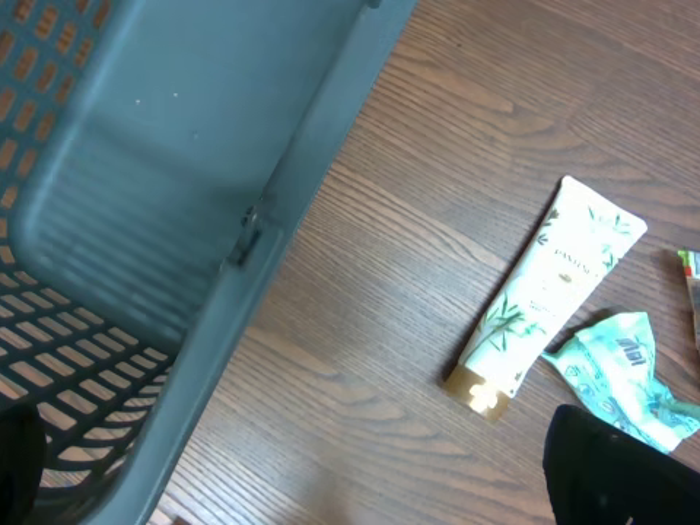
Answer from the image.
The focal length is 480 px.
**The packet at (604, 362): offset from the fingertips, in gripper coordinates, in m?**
The gripper should go 0.253m to the right, 0.164m down and 0.233m forward.

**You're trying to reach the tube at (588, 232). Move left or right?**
My answer: right.

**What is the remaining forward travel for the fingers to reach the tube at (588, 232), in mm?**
Around 292mm forward.

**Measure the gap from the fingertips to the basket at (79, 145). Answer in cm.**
44.7cm, roughly.

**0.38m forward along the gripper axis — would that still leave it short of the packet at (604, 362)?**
no

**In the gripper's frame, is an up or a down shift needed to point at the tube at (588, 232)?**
In the gripper's own frame, pointing straight at the tube at (588, 232) requires the gripper to move down.

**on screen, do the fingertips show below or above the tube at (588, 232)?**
The fingertips appear below the tube at (588, 232) in the photo.

